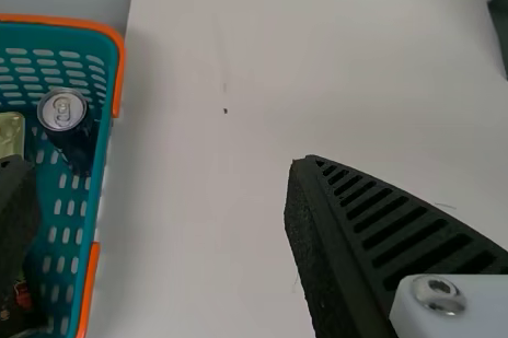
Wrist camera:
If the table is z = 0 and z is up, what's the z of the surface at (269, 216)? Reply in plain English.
It's 0.000 m up.

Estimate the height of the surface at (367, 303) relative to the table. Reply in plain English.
It's 0.361 m up.

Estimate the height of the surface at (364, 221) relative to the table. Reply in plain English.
It's 0.349 m up.

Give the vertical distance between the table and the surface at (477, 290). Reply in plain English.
It's 0.370 m up.

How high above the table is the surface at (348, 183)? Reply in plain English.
Its height is 0.339 m.

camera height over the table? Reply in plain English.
It's 0.438 m up.

